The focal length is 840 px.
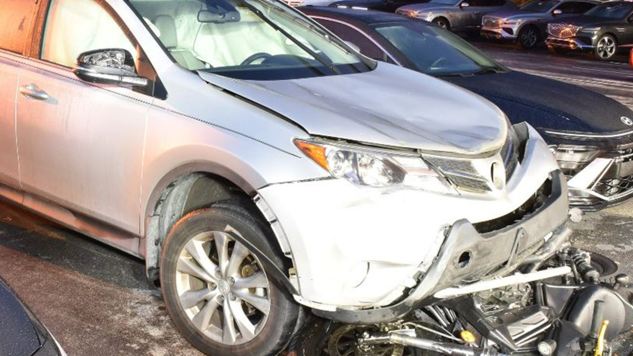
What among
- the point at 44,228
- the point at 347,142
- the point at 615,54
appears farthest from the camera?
the point at 615,54

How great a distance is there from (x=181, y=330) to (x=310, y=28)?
2.16 m

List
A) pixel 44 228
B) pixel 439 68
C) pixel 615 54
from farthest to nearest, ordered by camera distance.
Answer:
pixel 615 54
pixel 439 68
pixel 44 228

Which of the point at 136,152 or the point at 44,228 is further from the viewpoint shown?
the point at 44,228

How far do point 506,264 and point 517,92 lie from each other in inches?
129

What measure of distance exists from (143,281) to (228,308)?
1.28 meters

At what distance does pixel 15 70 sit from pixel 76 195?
92 cm

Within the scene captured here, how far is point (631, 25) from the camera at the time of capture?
21196 mm

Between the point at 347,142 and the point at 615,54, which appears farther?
the point at 615,54

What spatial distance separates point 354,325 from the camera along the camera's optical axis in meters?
3.87

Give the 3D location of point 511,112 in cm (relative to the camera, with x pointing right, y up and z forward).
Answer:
(146, 49, 638)

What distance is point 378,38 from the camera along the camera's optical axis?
7.35m

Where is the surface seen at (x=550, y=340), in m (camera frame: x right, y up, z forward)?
(1.02, -0.71, 3.70)

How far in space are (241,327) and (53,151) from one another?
5.22ft

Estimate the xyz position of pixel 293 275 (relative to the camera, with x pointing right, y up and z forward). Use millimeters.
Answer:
(-95, -412, 3562)

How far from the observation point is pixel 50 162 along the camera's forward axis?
15.4 ft

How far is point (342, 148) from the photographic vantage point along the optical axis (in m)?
3.60

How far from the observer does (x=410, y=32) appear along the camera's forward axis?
7.70 m

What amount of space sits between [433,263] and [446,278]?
0.09m

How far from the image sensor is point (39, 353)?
8.08 ft

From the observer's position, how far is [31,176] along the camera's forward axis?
486cm

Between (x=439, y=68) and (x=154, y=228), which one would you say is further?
(x=439, y=68)

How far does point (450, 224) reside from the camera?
3543 mm
